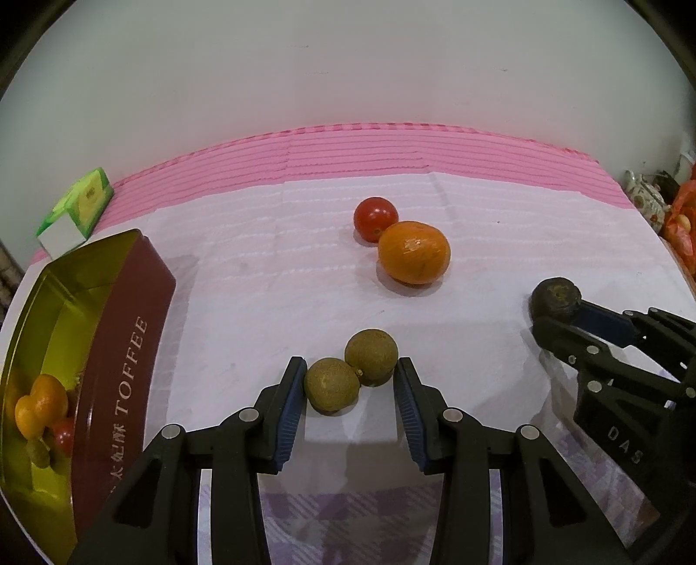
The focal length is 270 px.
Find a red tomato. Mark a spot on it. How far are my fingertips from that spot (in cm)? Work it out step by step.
Where the fingertips would meet: pixel (349, 363), depth ≈ 13.1 cm
Red tomato: pixel (375, 218), depth ≈ 16.6 cm
Ahead = object depth − fingertip depth = 16.6 − 13.1 = 3.5 cm
Right of the fingertips ≈ 1.7 cm
Down from the fingertips ≈ -8.3 cm
Straight-line distance = √(ahead² + right² + down²) = √(3.5² + 1.7² + (-8.3)²) = 9.2 cm
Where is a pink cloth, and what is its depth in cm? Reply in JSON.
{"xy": [392, 147], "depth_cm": 27.9}
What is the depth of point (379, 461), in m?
0.10
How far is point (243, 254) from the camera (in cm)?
18.2
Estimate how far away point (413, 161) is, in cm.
25.7
